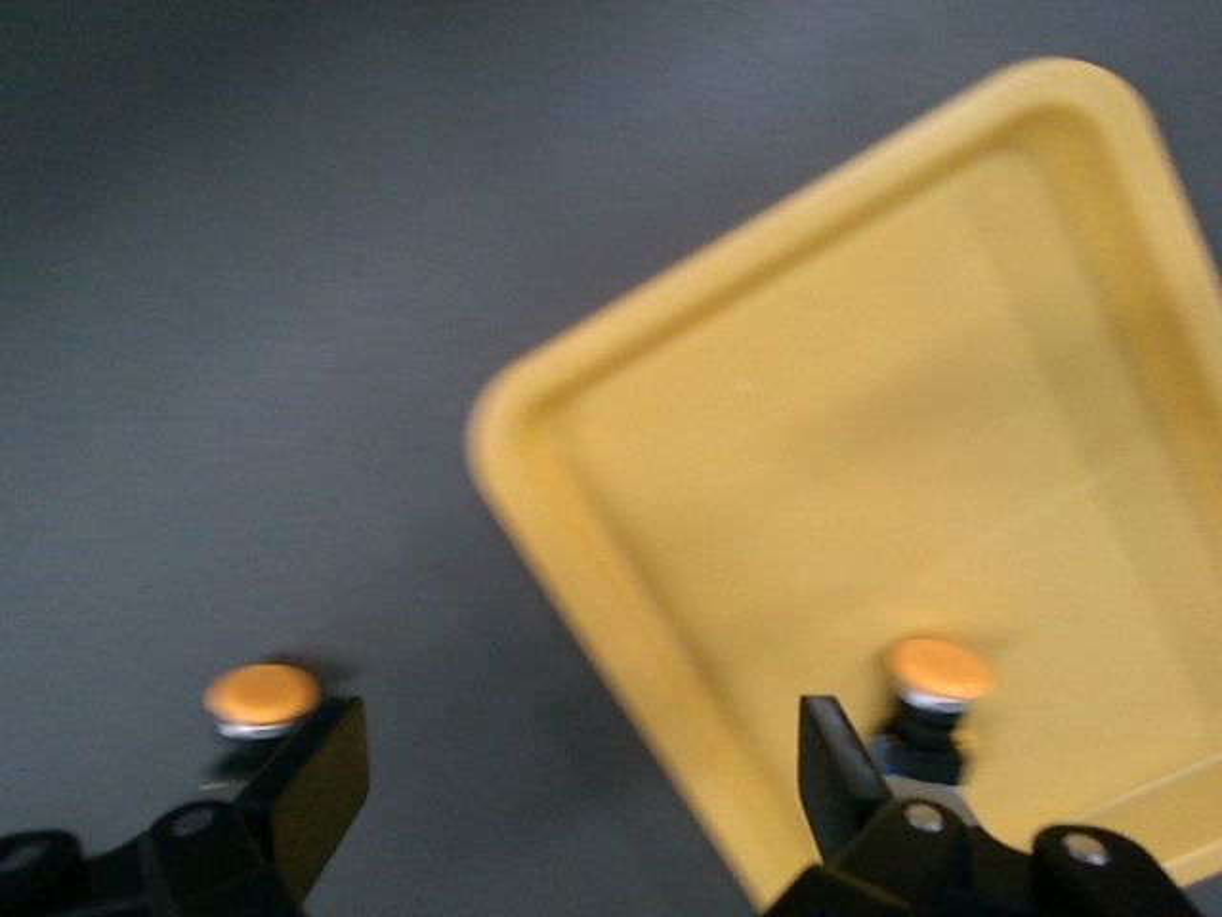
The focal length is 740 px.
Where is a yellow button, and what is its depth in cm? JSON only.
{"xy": [256, 696], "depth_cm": 31.5}
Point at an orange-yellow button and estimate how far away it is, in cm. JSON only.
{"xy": [936, 667], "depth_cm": 30.0}
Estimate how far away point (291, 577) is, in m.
0.325
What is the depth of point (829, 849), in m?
0.125
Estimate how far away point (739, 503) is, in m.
0.304
